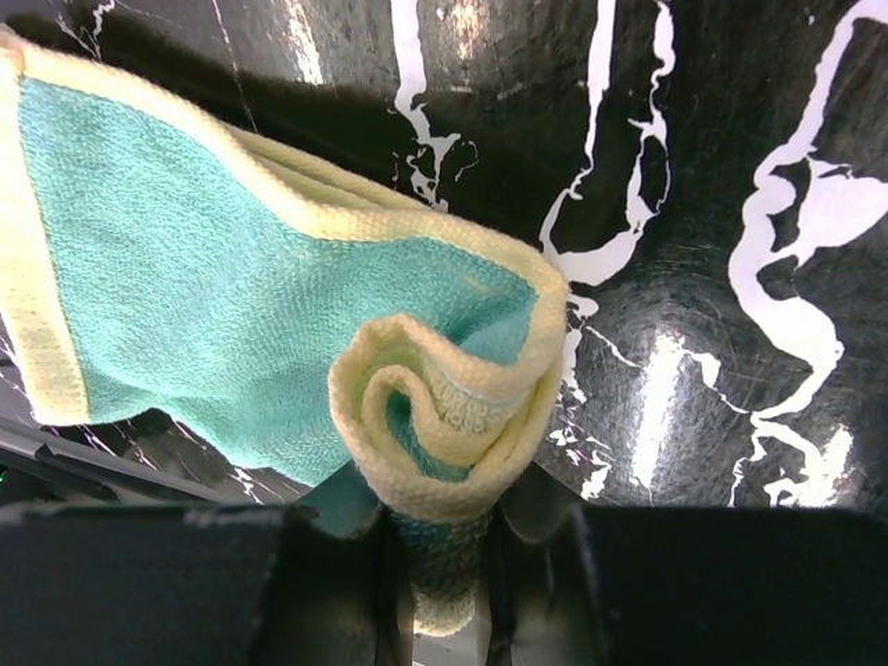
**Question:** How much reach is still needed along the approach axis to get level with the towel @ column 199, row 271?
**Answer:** 23 millimeters

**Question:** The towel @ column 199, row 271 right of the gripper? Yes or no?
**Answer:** No

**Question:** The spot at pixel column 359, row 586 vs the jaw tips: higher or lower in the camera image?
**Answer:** Lower

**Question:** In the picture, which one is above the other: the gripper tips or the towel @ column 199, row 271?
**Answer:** The towel @ column 199, row 271

